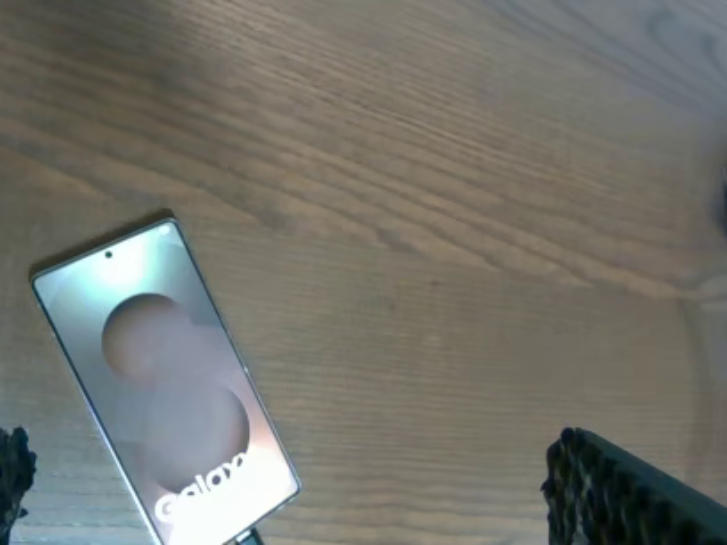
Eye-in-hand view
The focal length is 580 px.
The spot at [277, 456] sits 12.2 in from the camera.
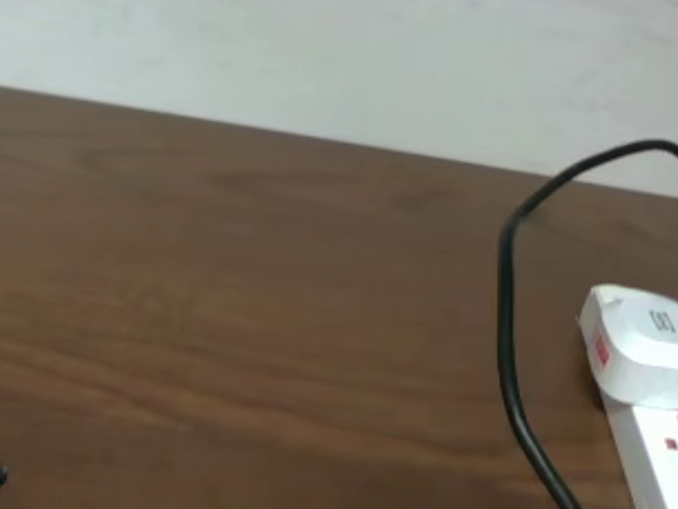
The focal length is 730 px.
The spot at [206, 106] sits 24.5 in from the camera.
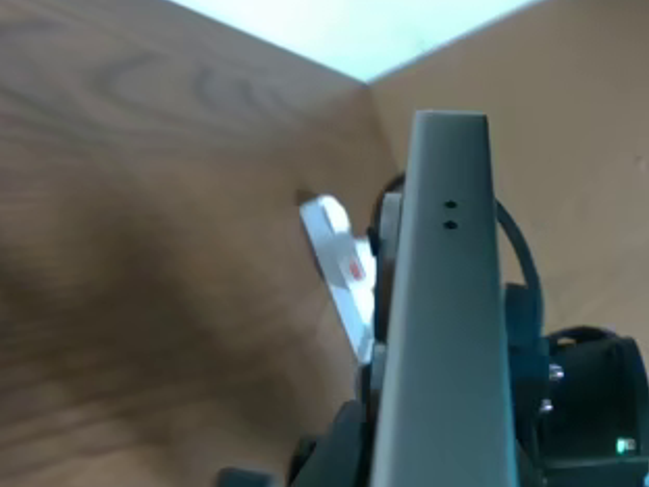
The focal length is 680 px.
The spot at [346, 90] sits 40.9 in from the camera.
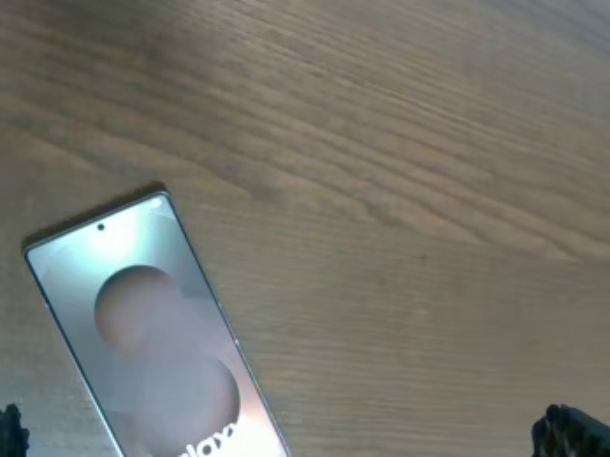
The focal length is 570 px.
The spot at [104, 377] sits 10.8 in from the camera.
